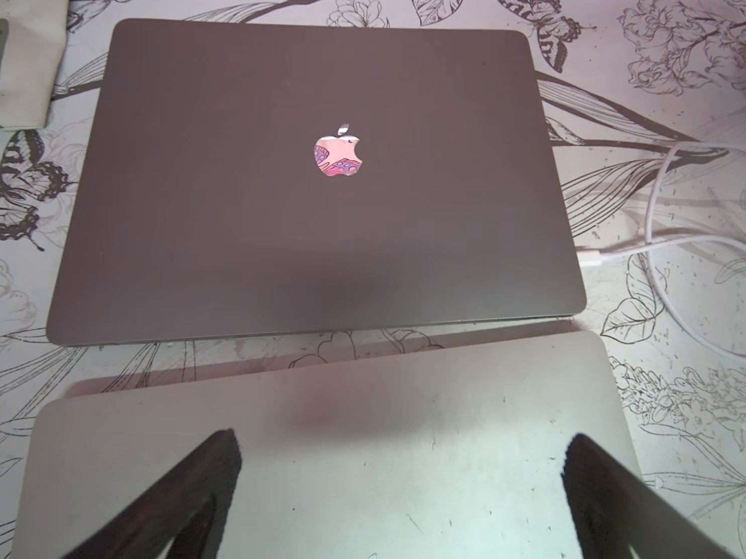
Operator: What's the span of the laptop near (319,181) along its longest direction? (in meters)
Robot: about 0.302 m
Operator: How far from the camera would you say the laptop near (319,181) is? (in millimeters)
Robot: about 216 mm
